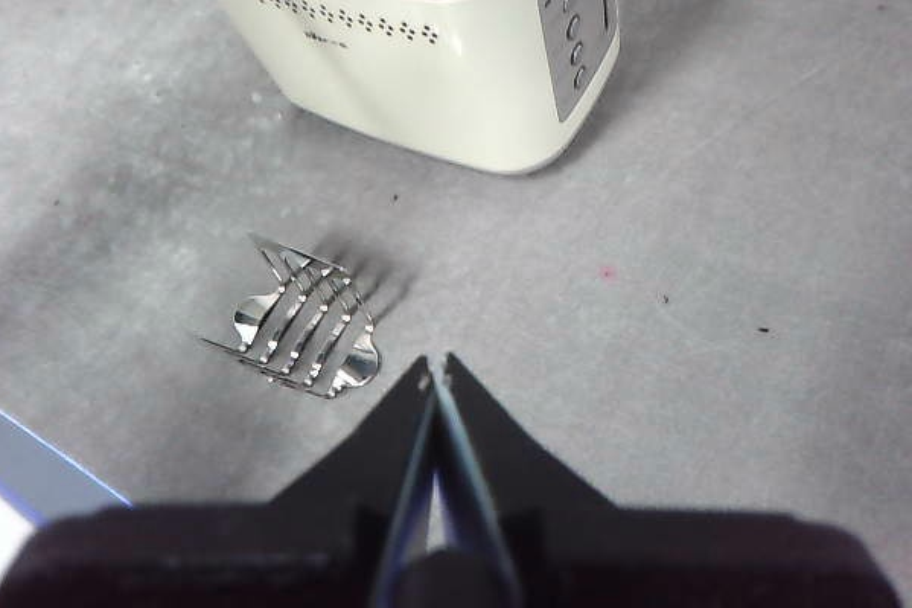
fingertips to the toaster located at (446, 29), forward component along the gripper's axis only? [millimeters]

roughly 247mm

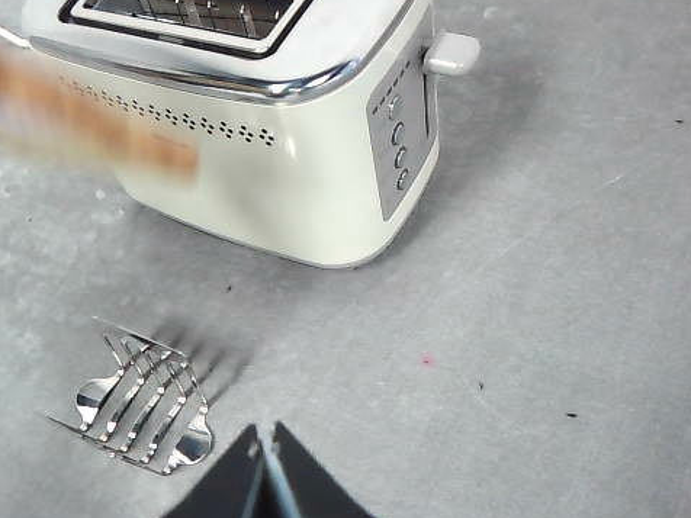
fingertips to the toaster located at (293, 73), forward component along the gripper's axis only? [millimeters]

roughly 244mm

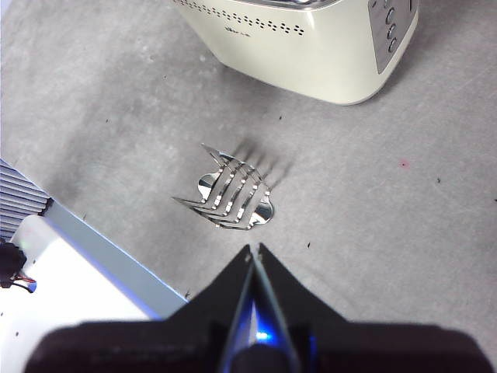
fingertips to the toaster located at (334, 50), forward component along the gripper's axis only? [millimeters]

roughly 221mm

